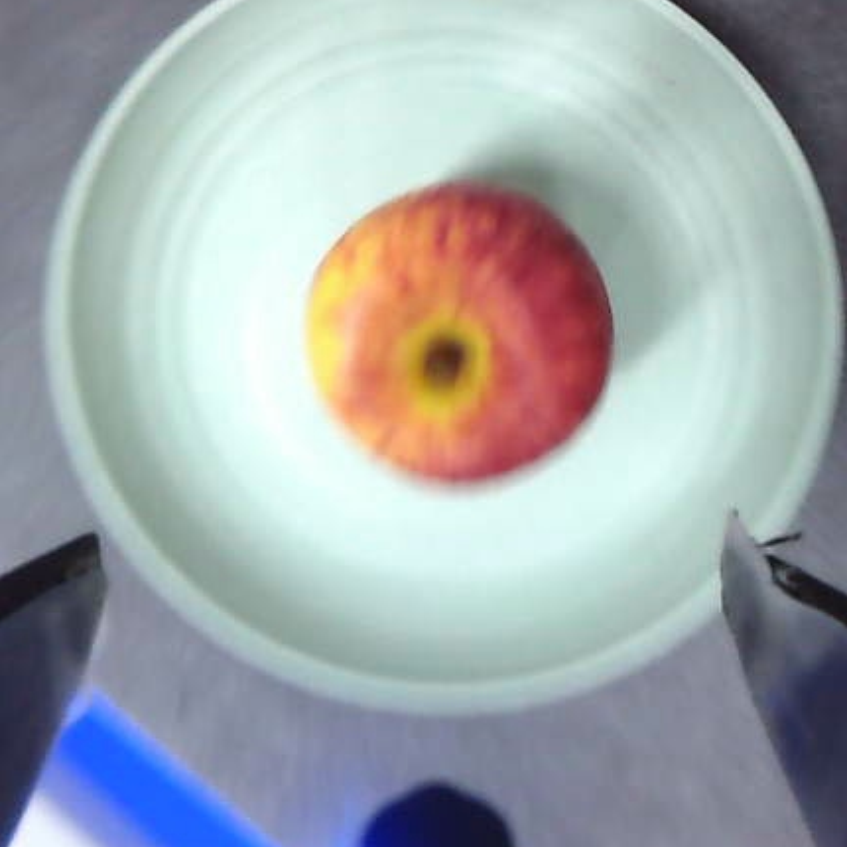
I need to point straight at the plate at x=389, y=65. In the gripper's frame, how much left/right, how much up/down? Move 0.9 cm left and 6.7 cm up.
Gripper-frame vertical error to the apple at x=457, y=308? The gripper should go 2.2 cm up.
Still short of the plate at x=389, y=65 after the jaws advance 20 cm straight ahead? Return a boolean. False
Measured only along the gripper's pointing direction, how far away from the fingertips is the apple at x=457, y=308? Around 6.0 cm to go.
